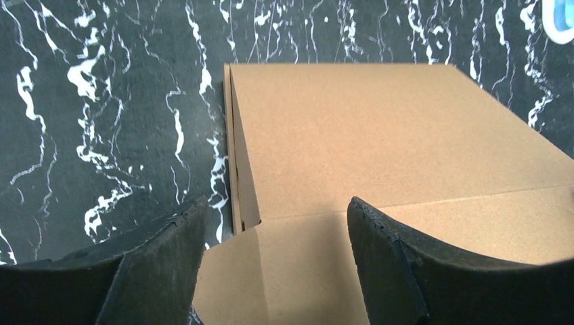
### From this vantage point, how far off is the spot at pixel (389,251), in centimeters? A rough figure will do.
9

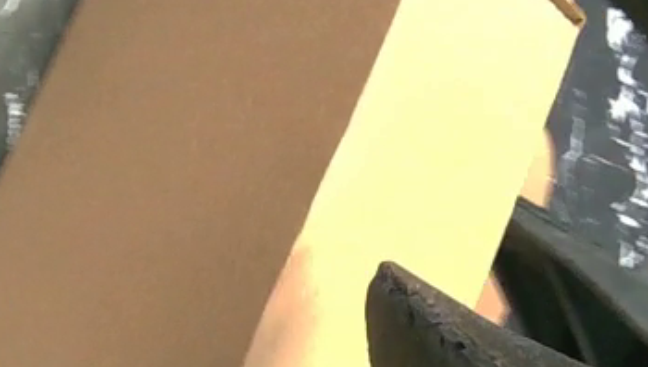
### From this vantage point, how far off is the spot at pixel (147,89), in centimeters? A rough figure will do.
24

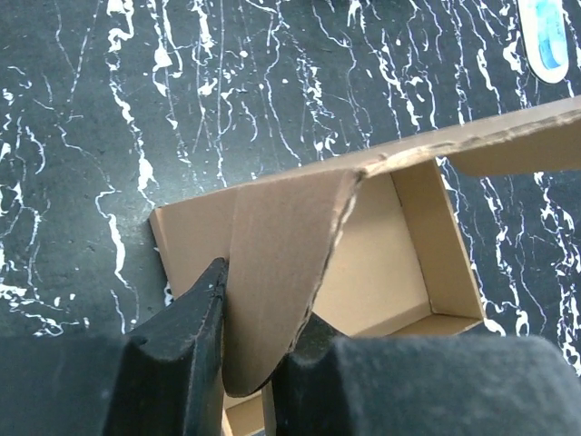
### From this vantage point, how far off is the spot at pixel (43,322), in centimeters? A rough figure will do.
29

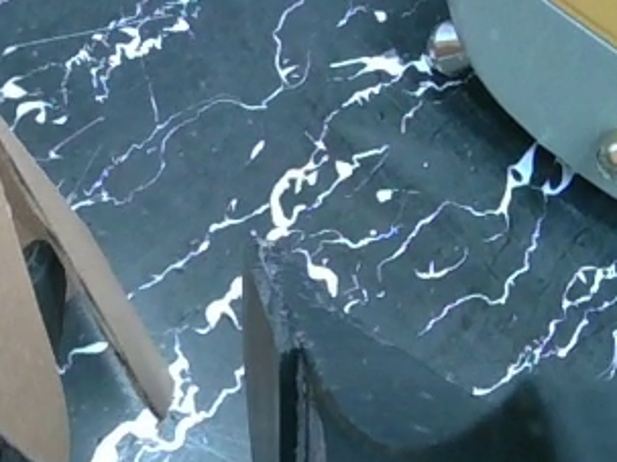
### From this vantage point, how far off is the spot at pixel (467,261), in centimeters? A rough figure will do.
40

